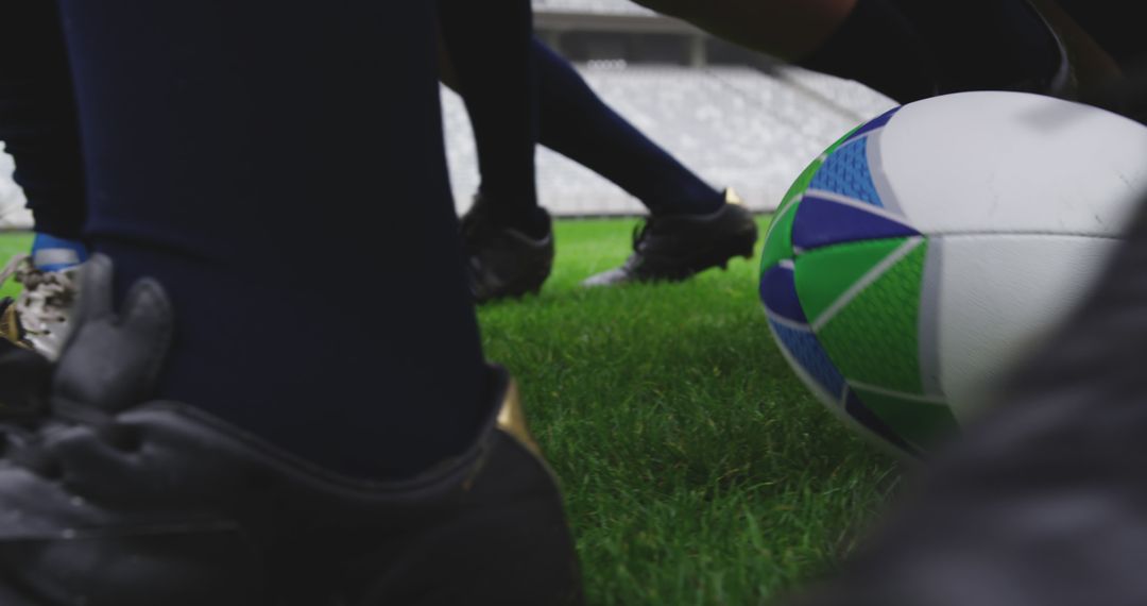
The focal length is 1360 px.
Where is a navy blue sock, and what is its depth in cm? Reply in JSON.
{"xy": [612, 144], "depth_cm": 187.2}
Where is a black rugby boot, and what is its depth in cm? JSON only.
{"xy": [685, 245], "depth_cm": 203.4}
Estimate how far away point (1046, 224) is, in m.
0.93
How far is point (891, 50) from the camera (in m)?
1.41
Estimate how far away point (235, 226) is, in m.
0.77
